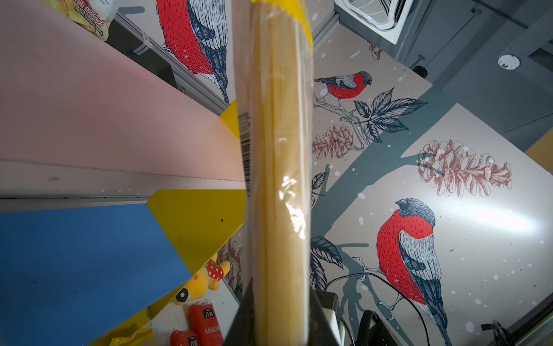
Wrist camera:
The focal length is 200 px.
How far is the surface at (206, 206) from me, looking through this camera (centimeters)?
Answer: 44.3 cm.
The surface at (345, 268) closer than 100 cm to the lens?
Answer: Yes.
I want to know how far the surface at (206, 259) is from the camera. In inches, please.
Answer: 17.1 in.
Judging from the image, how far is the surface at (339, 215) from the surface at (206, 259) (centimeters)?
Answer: 44.7 cm.
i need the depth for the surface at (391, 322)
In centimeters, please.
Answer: 62.4 cm.
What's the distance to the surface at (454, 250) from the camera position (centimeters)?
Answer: 58.9 cm.
